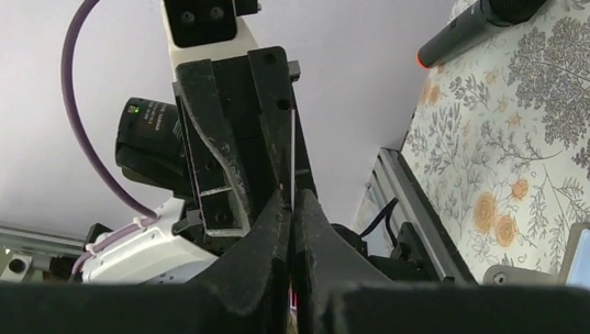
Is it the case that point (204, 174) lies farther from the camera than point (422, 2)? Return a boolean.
False
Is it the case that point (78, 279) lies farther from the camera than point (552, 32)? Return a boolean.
True
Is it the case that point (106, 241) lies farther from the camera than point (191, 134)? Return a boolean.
True
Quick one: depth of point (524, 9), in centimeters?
41.1 centimeters
